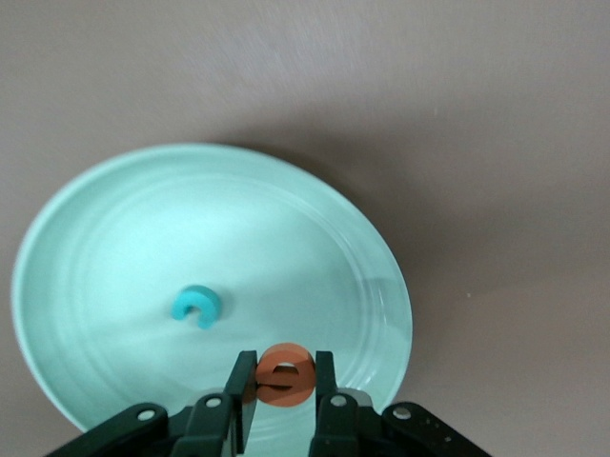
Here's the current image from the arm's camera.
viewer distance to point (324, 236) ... 18.4 centimetres
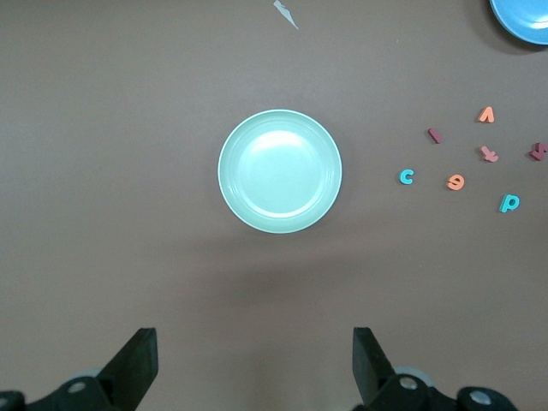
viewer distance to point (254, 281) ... 58.6 centimetres
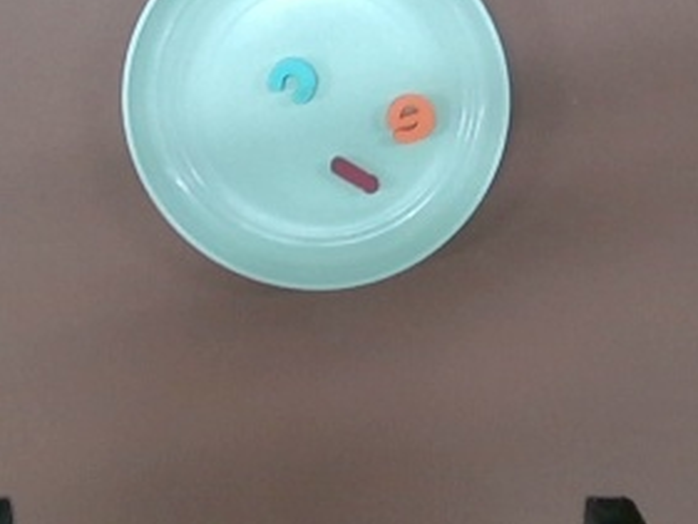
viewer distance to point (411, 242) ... 51.6 centimetres
